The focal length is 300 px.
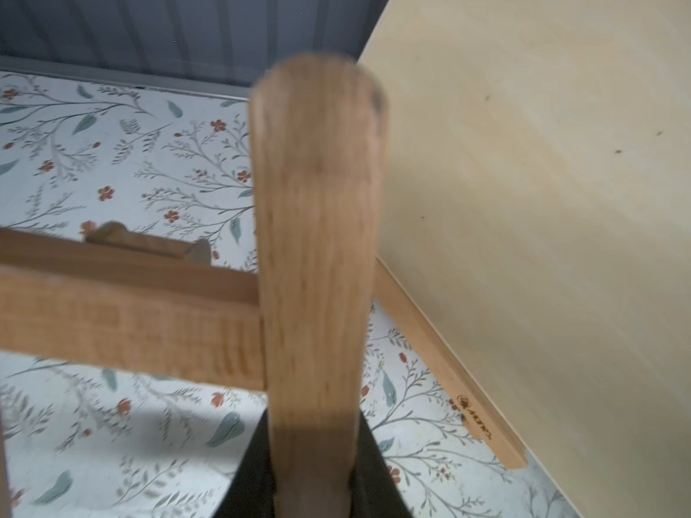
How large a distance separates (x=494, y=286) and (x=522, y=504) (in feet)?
0.668

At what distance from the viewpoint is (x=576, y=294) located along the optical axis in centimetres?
20.4

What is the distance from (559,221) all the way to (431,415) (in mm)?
196

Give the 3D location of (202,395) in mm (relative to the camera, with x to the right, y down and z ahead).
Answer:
(-128, 113, 254)

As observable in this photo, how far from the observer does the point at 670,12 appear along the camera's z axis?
0.152m

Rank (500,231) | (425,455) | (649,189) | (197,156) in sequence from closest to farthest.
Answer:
(649,189) < (500,231) < (425,455) < (197,156)

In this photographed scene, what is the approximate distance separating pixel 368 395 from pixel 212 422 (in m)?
0.142

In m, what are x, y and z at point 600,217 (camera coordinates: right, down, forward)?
(0.144, -0.022, 0.186)

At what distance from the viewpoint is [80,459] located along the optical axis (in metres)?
0.218

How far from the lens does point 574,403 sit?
0.737 ft

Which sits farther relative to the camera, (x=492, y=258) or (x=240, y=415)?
(x=240, y=415)

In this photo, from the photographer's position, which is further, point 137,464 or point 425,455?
point 425,455

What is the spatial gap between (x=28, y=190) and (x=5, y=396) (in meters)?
0.188

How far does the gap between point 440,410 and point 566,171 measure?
219mm

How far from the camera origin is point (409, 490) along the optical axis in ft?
0.888

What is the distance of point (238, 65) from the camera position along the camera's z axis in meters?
0.363

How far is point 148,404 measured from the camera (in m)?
0.242

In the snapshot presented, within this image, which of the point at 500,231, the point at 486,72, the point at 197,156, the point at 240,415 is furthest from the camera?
the point at 197,156

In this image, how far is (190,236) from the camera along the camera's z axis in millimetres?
299

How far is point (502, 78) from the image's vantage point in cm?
19.4

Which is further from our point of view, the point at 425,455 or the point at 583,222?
the point at 425,455

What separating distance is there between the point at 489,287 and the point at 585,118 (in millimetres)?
111

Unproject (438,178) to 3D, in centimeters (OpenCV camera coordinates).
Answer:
(6.9, -5.7, 23.3)
